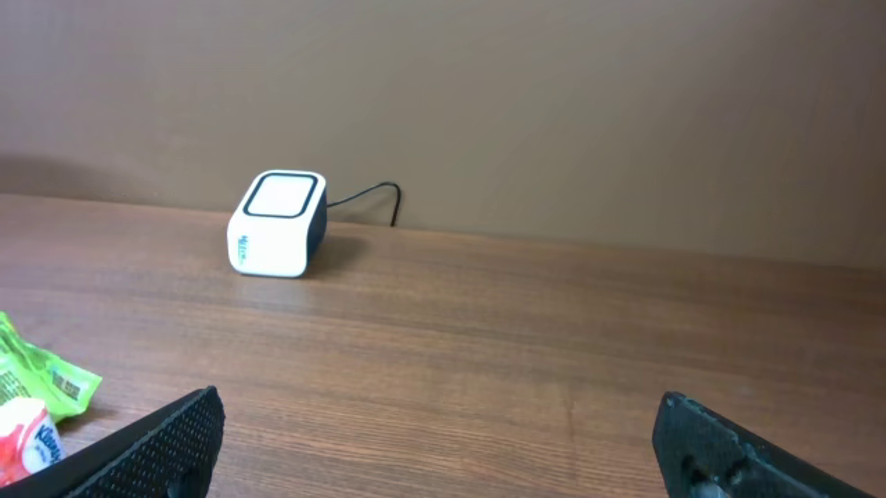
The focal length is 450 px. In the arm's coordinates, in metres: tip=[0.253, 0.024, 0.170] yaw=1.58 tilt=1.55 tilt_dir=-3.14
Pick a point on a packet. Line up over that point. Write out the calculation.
Packet: pixel (38, 375)
Spot straight below the gripper: below the picture
Gap right in the picture ≈ -0.278 m
Gap up in the picture ≈ 0.173 m
Picture right, in the arm's axes = (cos(yaw), sin(yaw)) = (cos(1.58), sin(1.58)) = (-0.009, 1.000)
Picture up, in the arm's axes = (-sin(yaw), cos(yaw)) = (-1.000, -0.009)
Move = gap right × picture right + gap up × picture up = -0.278 × (-0.009, 1.000) + 0.173 × (-1.000, -0.009) = (-0.170, -0.280) m
Target = tip + move = (0.253, 0.024) + (-0.170, -0.280) = (0.083, -0.256) m
Distance to move = √((-0.170)² + (-0.280)²) = 0.328 m
Lined up before the move (within 0.02 m)? 0.328 ≥ 0.02, so no
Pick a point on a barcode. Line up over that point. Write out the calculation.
Barcode: pixel (69, 388)
Spot straight below the gripper: below the picture
Gap right in the picture ≈ -0.249 m
Gap up in the picture ≈ 0.164 m
Picture right, in the arm's axes = (cos(yaw), sin(yaw)) = (cos(1.58), sin(1.58)) = (-0.009, 1.000)
Picture up, in the arm's axes = (-sin(yaw), cos(yaw)) = (-1.000, -0.009)
Move = gap right × picture right + gap up × picture up = -0.249 × (-0.009, 1.000) + 0.164 × (-1.000, -0.009) = (-0.162, -0.250) m
Target = tip + move = (0.253, 0.024) + (-0.162, -0.250) = (0.091, -0.226) m
Distance to move = √((-0.162)² + (-0.250)²) = 0.298 m
Lined up before the move (within 0.02 m)? 0.298 ≥ 0.02, so no
